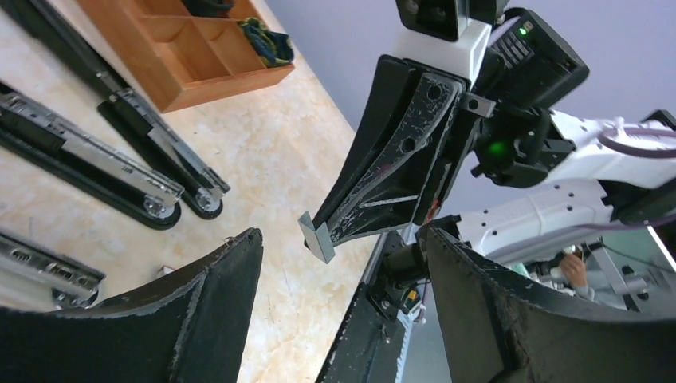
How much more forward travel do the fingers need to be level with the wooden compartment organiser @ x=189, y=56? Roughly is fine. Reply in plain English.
Approximately 33 centimeters.

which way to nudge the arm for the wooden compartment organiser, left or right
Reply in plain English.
Confirmed: left.

